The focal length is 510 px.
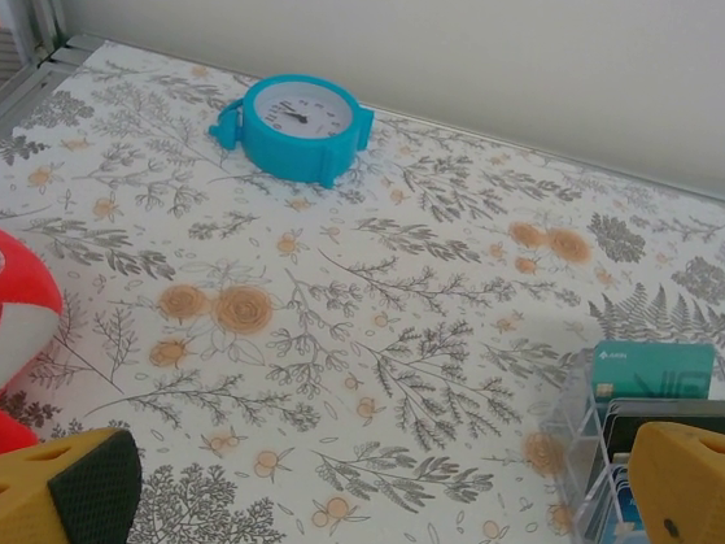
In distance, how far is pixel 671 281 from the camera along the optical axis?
1.503 feet

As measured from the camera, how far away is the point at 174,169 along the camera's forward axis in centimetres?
42.4

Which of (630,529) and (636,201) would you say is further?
(636,201)

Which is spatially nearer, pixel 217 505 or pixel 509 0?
pixel 217 505

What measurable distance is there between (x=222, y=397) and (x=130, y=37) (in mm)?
468

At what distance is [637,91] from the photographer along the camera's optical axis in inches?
21.07

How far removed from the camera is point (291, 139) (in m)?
0.416

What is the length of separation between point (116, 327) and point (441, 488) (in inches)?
8.92

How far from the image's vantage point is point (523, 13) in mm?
493

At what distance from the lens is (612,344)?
1.005 ft

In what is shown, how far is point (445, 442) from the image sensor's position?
0.324m

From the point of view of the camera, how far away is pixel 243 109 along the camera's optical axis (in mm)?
439

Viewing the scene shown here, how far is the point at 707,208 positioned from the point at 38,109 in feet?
2.191

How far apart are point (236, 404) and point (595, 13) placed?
480mm

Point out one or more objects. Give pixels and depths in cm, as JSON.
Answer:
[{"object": "blue alarm clock", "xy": [298, 126], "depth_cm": 44.6}]

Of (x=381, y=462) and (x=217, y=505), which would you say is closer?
(x=217, y=505)

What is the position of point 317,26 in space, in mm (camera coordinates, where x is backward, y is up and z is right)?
(-535, 260, -48)

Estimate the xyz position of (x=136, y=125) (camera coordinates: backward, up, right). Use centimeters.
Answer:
(-44.9, 13.0, -19.9)
